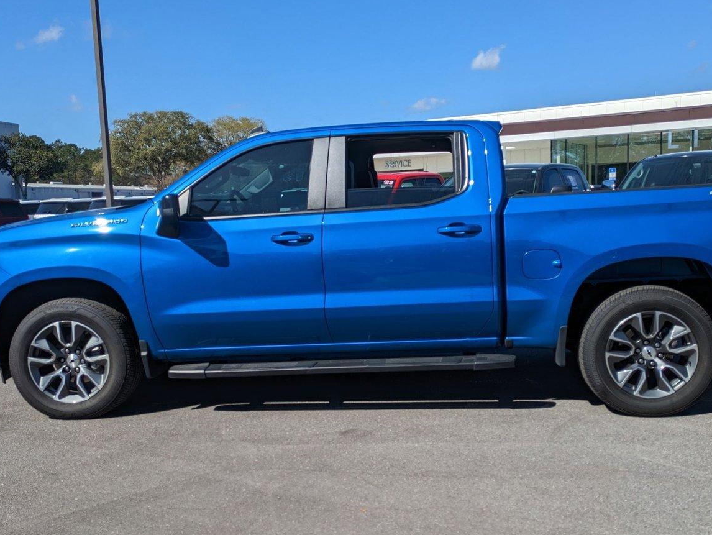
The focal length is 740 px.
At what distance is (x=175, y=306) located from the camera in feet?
16.9

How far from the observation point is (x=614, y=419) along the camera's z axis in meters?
4.90

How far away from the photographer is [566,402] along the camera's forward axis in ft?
17.4

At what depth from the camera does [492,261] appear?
4.91 meters

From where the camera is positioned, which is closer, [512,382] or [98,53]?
[512,382]

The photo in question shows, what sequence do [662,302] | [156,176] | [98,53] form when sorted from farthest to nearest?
[156,176] → [98,53] → [662,302]

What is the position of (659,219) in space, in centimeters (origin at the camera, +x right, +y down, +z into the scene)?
(198, -32, 476)

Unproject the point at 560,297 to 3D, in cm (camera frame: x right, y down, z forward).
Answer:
(136, 20, 489)

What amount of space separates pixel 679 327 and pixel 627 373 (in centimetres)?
46

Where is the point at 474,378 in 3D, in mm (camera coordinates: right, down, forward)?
(968, 903, 6002)

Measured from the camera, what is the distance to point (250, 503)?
3.78 m

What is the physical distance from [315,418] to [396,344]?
2.50ft

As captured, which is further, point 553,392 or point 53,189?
point 53,189

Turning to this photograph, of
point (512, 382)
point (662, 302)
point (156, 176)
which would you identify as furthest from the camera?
point (156, 176)

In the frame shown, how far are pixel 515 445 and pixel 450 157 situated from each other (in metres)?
2.07

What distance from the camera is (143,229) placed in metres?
5.19

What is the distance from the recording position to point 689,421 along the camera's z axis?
15.7ft

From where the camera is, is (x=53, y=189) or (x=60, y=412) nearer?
(x=60, y=412)

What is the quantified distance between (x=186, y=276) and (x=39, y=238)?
3.66ft

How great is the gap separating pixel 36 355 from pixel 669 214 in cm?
445

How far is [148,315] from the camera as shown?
17.0 ft

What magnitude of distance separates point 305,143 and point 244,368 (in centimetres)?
164

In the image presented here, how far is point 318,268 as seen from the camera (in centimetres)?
500
